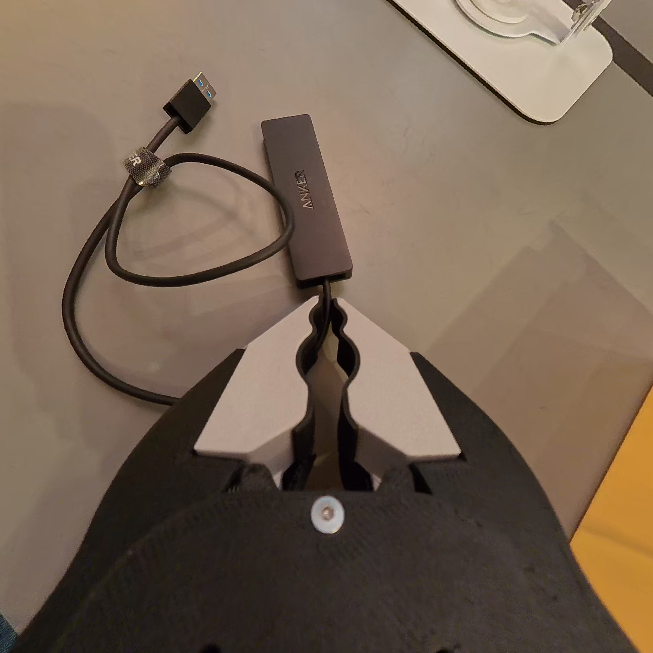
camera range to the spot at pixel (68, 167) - 14.7 cm.
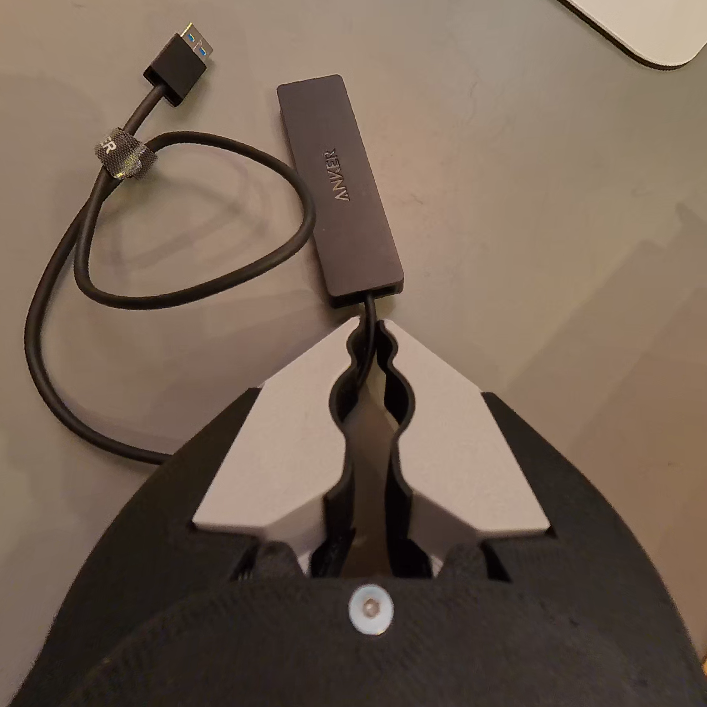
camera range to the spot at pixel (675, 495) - 14.7 cm.
